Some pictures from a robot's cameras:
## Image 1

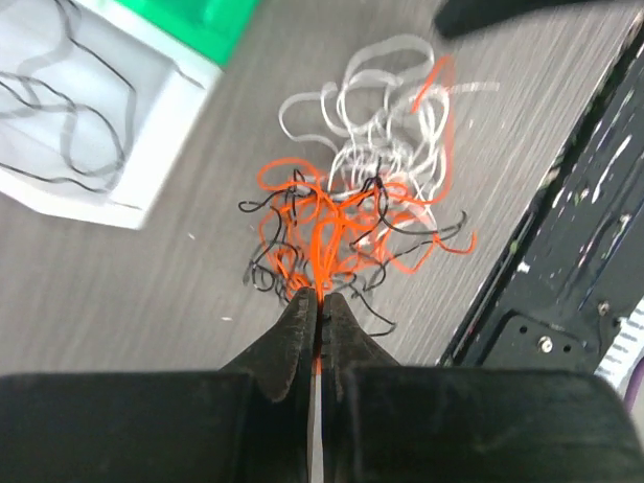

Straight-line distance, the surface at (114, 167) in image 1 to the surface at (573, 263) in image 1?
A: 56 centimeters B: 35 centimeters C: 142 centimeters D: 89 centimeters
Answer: B
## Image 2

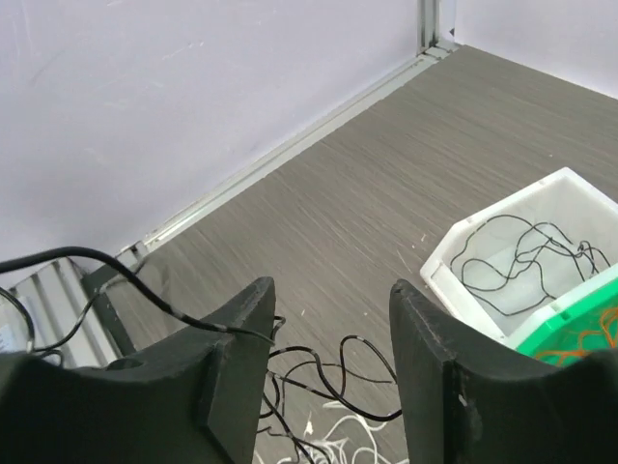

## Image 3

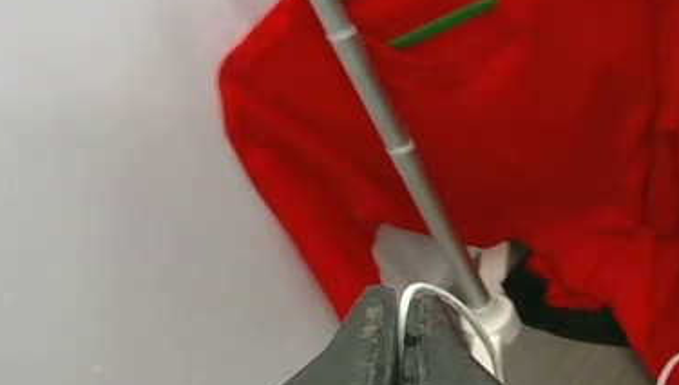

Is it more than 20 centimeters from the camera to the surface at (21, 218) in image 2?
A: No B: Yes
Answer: B
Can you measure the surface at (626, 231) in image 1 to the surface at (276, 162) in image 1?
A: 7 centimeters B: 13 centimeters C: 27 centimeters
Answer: C
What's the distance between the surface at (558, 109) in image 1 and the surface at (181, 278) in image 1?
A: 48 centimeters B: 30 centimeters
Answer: B
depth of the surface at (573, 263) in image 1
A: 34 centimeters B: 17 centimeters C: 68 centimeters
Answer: A
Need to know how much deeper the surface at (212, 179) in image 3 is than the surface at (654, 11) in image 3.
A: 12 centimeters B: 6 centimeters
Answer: A
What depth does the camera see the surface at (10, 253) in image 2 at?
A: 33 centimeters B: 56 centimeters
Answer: B
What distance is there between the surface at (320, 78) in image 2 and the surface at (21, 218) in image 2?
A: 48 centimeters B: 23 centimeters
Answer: A
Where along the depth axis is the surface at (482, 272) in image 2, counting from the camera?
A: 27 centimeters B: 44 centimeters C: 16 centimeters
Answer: B
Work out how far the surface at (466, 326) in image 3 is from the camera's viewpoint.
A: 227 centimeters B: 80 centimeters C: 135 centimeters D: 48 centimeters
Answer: B
